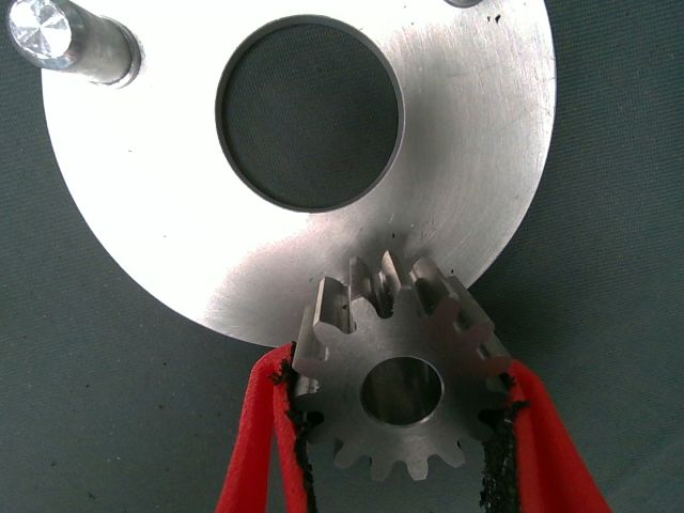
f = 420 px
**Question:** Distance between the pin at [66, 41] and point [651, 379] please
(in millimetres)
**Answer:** The distance from the pin at [66, 41] to point [651, 379] is 204 millimetres.

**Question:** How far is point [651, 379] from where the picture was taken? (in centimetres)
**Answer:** The range from the camera to point [651, 379] is 15.4 centimetres.

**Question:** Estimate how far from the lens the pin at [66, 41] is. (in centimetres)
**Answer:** The camera is separated from the pin at [66, 41] by 7.9 centimetres.

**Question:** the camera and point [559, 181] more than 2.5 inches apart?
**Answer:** yes

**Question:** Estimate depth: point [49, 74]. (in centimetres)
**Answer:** The distance from the camera to point [49, 74] is 10.2 centimetres.

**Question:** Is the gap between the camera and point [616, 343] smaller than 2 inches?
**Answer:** no

